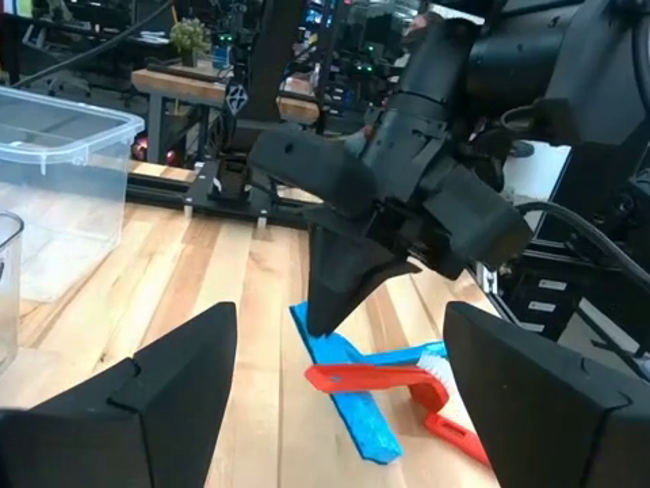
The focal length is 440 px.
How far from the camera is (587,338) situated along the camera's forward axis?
2216mm

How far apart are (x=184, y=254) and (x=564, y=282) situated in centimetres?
58.3

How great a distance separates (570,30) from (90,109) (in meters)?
0.45

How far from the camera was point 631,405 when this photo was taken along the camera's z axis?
6.0 cm

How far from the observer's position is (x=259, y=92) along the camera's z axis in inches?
21.70

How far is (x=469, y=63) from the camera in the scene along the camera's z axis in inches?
8.95

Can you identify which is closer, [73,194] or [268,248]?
[73,194]

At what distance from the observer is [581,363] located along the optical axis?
0.242 feet

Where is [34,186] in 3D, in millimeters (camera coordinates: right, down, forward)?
(-222, -44, 322)

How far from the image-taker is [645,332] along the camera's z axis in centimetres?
211.7

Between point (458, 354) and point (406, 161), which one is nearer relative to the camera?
point (458, 354)

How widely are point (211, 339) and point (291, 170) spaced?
0.15 metres

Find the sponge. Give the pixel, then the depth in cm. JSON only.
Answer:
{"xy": [356, 415], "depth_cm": 34.1}

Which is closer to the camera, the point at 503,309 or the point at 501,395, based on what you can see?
the point at 501,395

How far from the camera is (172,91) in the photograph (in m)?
1.74

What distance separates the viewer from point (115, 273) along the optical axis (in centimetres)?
45.5

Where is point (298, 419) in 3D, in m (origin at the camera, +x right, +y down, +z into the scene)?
(-0.021, 0.134, 0.332)

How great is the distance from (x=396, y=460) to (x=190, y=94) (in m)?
1.71
